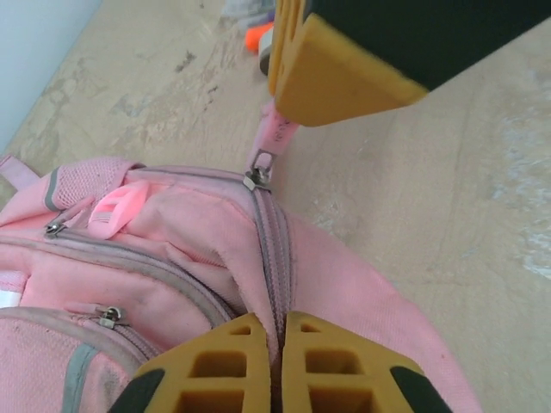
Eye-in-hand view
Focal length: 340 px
For this image, determine the depth of the spot at [433, 133]. 22.9 cm.
So how far away from us is the spot at [66, 103] in this picture? 45.5 cm.
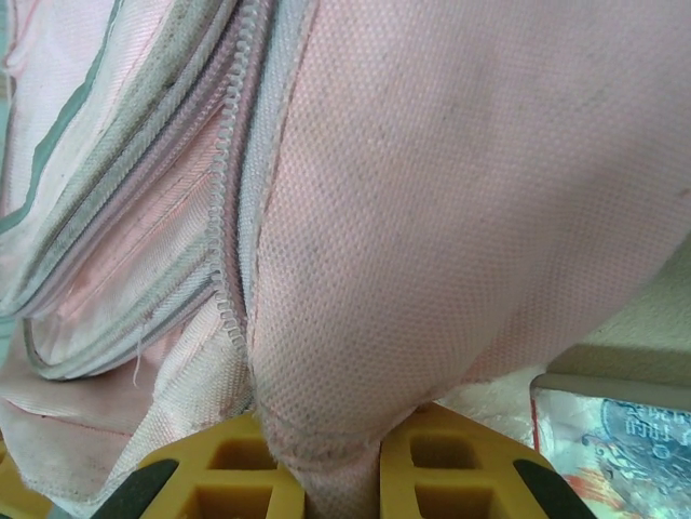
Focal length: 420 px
For this image, determine the depth of the spot at [431, 503]. 6.0 cm.
So how far away from us is the spot at [581, 409] in this picture? 11.7 cm.
